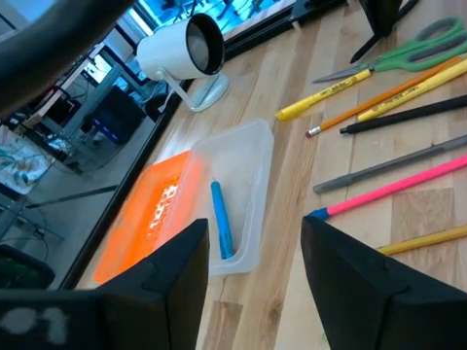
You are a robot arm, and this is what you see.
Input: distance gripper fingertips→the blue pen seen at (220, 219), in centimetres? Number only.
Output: 27.6
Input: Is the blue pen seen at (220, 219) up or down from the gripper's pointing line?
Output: down
